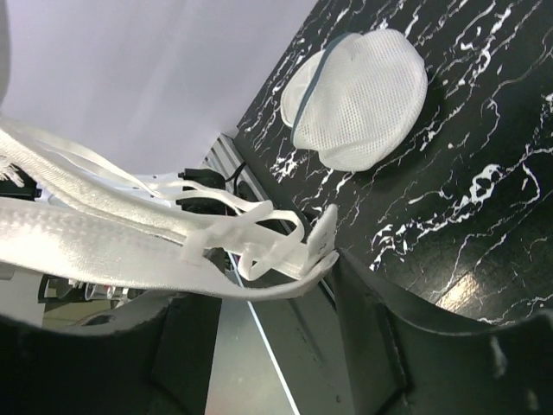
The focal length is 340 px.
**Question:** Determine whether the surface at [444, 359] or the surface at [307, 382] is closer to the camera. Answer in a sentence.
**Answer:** I'd say the surface at [444, 359].

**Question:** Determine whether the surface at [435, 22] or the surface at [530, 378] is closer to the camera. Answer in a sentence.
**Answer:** I'd say the surface at [530, 378].

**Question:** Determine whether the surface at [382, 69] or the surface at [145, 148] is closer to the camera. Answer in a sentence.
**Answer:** I'd say the surface at [382, 69].

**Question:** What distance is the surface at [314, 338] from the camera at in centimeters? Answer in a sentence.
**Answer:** That's 43.9 cm.

